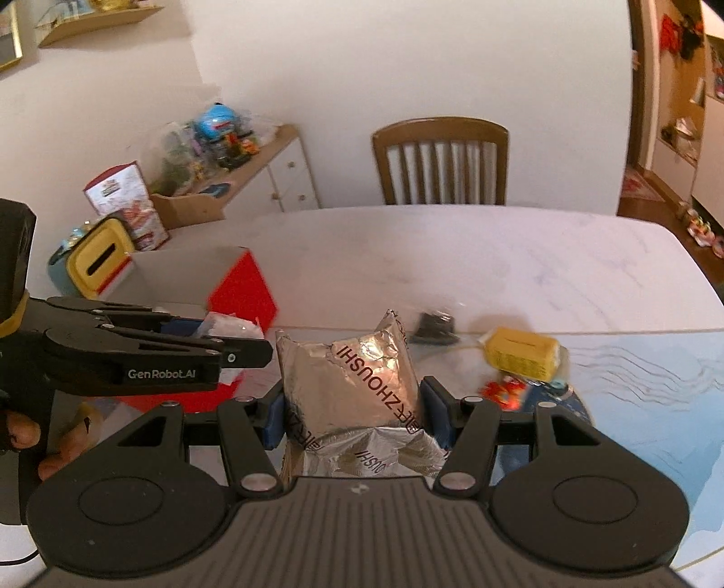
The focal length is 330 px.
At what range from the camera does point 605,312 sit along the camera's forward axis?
13.80 inches

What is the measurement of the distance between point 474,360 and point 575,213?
385mm

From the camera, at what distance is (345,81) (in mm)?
1012

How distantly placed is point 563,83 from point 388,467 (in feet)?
4.226

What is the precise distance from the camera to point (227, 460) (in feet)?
0.206

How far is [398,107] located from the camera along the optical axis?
105.0 cm

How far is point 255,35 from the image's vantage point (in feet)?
2.997

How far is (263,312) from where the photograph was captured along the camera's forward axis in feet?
1.407

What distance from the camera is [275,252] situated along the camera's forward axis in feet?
1.915

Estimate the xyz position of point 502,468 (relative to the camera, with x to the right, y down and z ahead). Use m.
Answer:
(0.121, 0.139, 0.240)

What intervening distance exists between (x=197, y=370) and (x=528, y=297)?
39.0cm

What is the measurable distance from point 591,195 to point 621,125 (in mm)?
328

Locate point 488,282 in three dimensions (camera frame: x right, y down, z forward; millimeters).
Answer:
(176, -25, 431)

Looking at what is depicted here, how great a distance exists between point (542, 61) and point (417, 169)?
0.621 m

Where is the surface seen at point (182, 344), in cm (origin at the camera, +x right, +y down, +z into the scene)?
(-8.5, 2.1, 14.8)

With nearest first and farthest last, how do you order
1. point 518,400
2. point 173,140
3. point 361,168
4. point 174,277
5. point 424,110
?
point 518,400
point 174,277
point 173,140
point 424,110
point 361,168

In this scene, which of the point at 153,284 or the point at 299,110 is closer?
the point at 153,284

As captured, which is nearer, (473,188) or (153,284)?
(153,284)

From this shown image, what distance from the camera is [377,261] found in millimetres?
508

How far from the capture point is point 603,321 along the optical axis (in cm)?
34.2

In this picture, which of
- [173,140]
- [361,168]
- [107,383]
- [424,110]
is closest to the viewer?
[107,383]

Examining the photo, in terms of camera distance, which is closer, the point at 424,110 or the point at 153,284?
the point at 153,284

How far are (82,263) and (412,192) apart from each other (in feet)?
3.481
